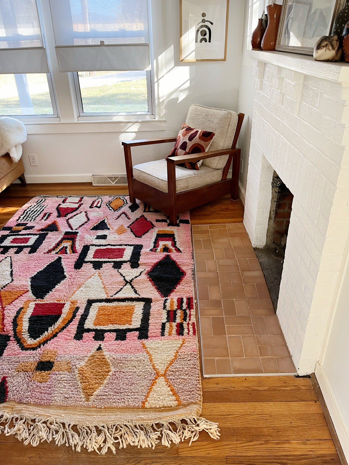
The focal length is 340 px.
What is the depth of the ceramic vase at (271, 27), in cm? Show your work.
Edges: (274, 3), (267, 50)
Real span ~ 27.4 cm
Span in the image = sqrt((274 - 267)**2 + (50 - 3)**2) = 48 px
Depth = focal length * real span / span in the image = 340 * 27.4 / 48 = 194.1 cm
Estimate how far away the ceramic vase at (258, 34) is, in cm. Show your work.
Edges: (260, 18), (255, 50)
Real span ~ 20.4 cm
Span in the image = sqrt((260 - 255)**2 + (50 - 18)**2) = 32 px
Depth = focal length * real span / span in the image = 340 * 20.4 / 32 = 216.7 cm
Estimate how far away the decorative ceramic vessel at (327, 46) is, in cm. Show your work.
Edges: (313, 48), (342, 48)
Real span ~ 10.2 cm
Span in the image = 342 - 313 = 29 px
Depth = focal length * real span / span in the image = 340 * 10.2 / 29 = 119.6 cm
